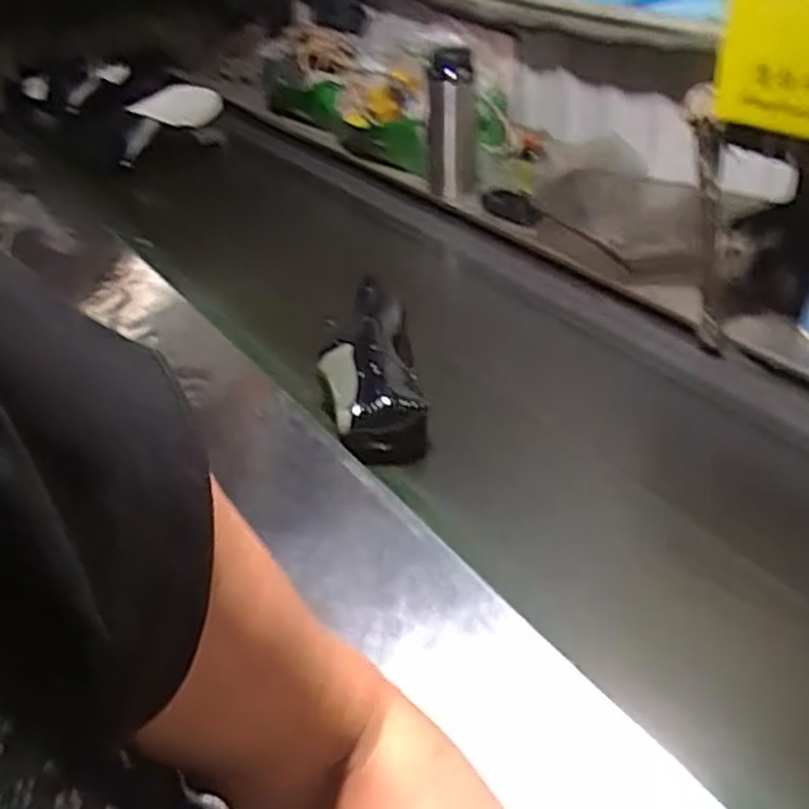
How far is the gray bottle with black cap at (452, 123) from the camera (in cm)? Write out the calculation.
Edges: (451, 46), (453, 201)
Actual size ≈ 24.3 cm
Size in pixels = sqrt((453 - 451)^2 + (201 - 46)^2) = 155 px
Focal length ≈ 800 px
Depth = focal length * actual size / size in pixels = 800 * 24.3 / 155 = 125.4 cm
